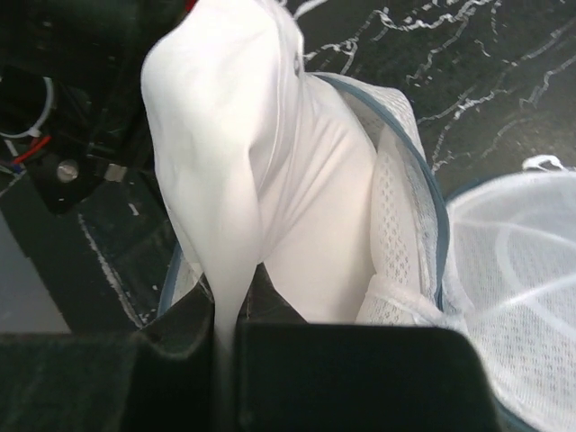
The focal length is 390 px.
Quick one: the spot at [123, 297] or the bra located at [236, 162], which is farther out from the camera? Reply in plain English.
The farther one is the spot at [123, 297].
Now determine: the spot at [4, 301] or the spot at [158, 63], which is farther from the camera? Reply in plain English.
It's the spot at [4, 301].
distance camera the spot at [132, 75]
Report lengths in millimeters. Reply in plain English.
It's roughly 136 mm from the lens.
closer to camera: the spot at [283, 301] or the spot at [288, 348]? Reply in plain English.
The spot at [288, 348] is the nearer one.
Depth estimate for the spot at [411, 93], please. Report lengths in millimeters. Reply in plain English.
It's about 271 mm away.
